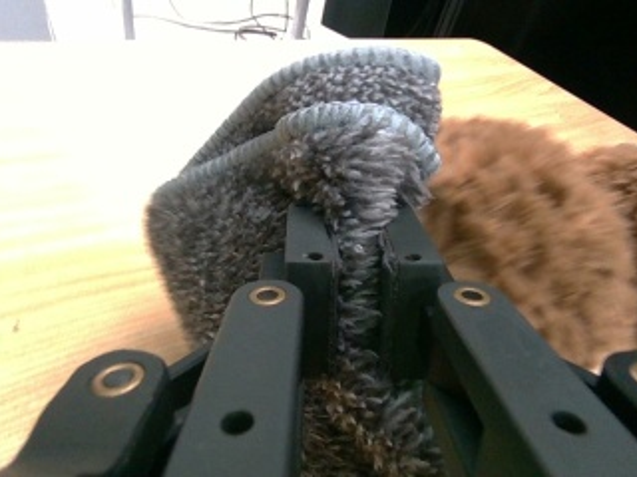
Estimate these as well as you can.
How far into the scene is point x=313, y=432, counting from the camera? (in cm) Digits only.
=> 9.9
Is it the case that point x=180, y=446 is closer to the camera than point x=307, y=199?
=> yes
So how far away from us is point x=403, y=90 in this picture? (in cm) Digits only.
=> 11.8
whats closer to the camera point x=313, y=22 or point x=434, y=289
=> point x=434, y=289
